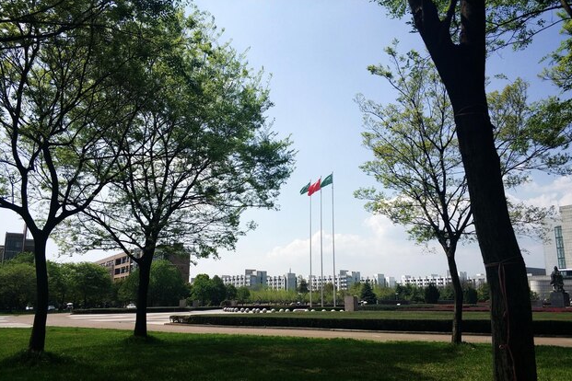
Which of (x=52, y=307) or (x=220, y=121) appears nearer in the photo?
(x=220, y=121)

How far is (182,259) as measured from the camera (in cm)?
1998

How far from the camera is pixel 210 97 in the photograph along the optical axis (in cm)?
1612

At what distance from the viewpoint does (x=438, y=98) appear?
51.2ft

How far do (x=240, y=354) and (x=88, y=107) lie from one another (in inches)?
326

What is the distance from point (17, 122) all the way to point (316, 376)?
32.8ft

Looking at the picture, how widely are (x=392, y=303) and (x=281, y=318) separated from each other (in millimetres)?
40800

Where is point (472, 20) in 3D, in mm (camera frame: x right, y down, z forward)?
(2193, -1994, 5305)

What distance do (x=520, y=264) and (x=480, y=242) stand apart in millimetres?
428

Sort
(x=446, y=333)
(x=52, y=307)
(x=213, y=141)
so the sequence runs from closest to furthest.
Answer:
(x=213, y=141)
(x=446, y=333)
(x=52, y=307)

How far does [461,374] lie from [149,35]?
10.6 metres

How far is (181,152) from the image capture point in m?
16.2

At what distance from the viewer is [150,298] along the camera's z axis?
7724 centimetres

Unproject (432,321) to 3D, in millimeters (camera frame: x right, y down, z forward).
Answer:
(6896, 6182, 21311)

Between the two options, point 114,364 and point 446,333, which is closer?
point 114,364

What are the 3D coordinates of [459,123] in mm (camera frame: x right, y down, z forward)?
(1949, -752, 5091)

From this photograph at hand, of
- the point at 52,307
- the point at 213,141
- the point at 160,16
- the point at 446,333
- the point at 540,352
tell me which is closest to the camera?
the point at 160,16

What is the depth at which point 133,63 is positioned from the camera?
464 inches

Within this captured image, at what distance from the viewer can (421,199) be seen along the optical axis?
53.6 ft

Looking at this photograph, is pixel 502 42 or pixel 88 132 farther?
pixel 88 132

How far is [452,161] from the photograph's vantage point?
15818mm

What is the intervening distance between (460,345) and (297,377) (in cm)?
683

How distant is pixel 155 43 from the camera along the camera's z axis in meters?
11.0
